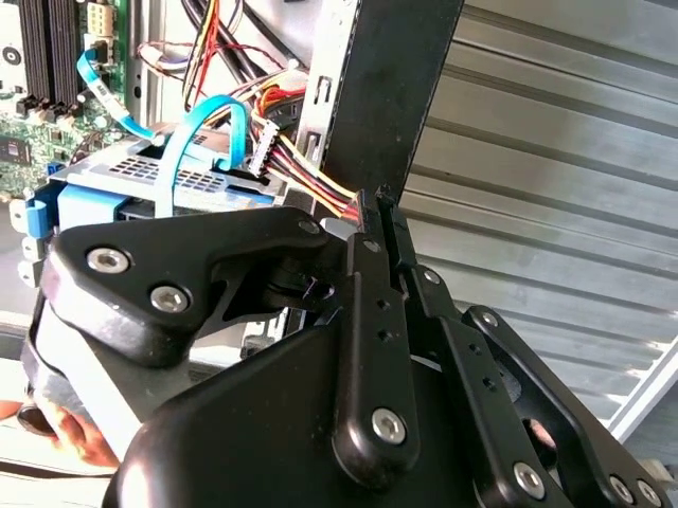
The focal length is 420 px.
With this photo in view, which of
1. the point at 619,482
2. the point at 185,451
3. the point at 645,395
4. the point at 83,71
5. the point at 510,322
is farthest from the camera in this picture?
the point at 645,395

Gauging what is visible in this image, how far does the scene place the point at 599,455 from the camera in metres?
0.087

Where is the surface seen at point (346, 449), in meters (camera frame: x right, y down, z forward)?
(0.001, 0.030, 0.063)

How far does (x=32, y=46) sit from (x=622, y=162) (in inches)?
18.11

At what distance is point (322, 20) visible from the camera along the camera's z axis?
6.02 inches

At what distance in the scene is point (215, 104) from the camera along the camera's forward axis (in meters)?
0.190

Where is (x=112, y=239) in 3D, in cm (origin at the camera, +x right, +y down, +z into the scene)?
(-4.3, -0.2, 8.0)

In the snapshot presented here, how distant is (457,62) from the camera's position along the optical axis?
31.3 centimetres

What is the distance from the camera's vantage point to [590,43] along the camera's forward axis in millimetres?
305

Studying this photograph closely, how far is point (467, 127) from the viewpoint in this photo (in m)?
0.336

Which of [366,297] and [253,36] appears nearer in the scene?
[366,297]

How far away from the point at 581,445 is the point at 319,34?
152 mm

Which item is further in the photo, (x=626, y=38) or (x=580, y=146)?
(x=580, y=146)

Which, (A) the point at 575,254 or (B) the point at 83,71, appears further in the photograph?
(A) the point at 575,254

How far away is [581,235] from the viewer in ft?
1.242

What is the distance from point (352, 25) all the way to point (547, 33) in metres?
0.225

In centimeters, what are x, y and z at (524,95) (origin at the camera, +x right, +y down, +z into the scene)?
(14.5, -12.1, 32.3)

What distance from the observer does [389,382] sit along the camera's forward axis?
74 millimetres

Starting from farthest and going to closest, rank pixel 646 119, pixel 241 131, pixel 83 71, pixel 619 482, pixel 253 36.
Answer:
1. pixel 646 119
2. pixel 253 36
3. pixel 83 71
4. pixel 241 131
5. pixel 619 482

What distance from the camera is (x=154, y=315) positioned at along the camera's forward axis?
0.229 ft

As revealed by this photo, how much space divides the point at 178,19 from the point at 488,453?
0.332 m

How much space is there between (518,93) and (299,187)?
0.766 feet
